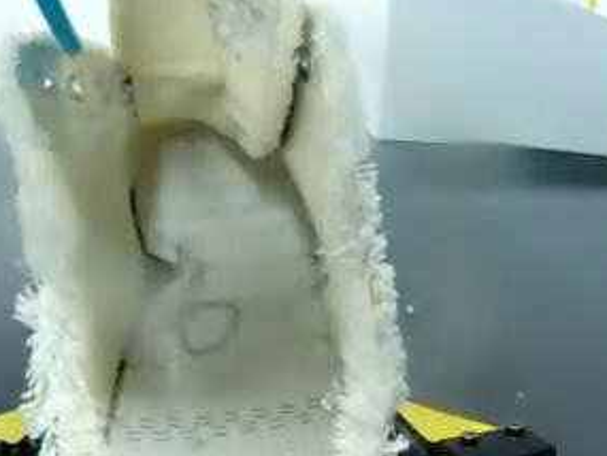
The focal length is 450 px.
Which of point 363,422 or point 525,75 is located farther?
point 525,75

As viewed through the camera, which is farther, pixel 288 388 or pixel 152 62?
pixel 152 62

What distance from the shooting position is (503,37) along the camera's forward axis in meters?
0.32

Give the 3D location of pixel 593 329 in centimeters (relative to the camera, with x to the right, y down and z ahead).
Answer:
(12.8, 4.1, 16.4)

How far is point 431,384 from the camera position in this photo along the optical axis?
0.449 ft

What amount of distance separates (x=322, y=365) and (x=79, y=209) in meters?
0.08

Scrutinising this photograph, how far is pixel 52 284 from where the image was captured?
0.08 meters

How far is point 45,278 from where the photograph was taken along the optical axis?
0.265 feet

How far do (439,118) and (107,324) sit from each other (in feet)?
1.02

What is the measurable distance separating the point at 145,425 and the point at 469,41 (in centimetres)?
34.0

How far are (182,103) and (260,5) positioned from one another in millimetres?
50

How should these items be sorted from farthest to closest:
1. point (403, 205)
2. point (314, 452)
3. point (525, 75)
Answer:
point (525, 75), point (403, 205), point (314, 452)

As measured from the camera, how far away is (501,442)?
76mm

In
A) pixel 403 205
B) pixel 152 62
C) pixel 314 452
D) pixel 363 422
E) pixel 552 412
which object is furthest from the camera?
pixel 403 205

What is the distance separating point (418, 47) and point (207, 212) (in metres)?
0.24

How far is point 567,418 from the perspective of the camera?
0.404 feet

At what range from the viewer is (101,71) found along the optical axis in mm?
129

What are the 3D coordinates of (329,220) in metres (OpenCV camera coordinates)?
(0.005, -0.002, 0.096)

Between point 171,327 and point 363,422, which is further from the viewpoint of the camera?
point 171,327

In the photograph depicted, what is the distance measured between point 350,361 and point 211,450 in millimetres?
43

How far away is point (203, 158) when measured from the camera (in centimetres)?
16.4

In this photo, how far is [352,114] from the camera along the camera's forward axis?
0.325 feet

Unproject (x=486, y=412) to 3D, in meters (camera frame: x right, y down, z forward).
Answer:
(0.060, 0.057, 0.127)
